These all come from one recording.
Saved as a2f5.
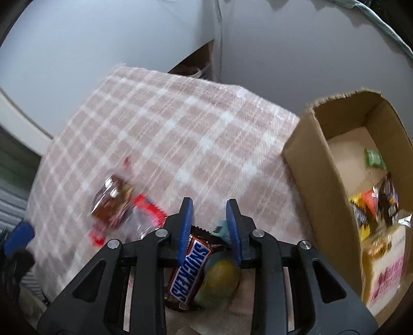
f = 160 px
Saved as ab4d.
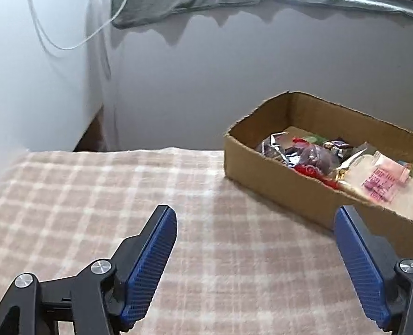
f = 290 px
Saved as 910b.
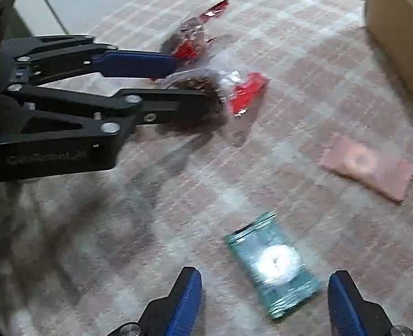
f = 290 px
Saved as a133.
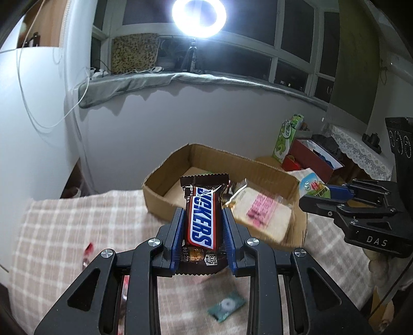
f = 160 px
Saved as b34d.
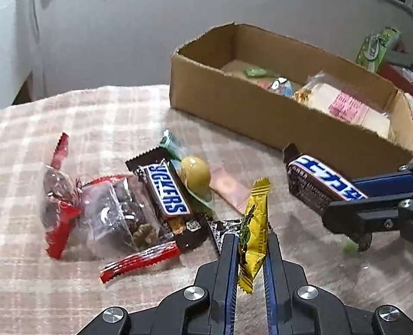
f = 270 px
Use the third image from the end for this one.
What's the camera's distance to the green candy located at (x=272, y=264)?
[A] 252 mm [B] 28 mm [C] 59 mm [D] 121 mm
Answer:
D
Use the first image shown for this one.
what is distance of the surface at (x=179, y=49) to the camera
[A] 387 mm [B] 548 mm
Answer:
A
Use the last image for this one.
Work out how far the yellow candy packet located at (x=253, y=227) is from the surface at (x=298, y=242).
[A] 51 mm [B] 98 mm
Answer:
B
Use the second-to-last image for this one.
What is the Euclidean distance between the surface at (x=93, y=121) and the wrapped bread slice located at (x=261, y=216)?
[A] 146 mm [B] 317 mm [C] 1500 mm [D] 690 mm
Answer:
D
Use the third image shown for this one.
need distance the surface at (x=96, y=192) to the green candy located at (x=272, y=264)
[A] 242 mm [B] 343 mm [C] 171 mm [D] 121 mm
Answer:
D
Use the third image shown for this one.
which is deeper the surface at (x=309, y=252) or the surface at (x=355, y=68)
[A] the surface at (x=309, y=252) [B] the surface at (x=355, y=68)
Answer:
B
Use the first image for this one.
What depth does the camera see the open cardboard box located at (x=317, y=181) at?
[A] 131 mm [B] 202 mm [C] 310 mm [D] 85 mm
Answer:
D
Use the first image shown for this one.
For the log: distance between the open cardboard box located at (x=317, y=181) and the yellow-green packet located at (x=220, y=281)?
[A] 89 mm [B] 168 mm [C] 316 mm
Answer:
A
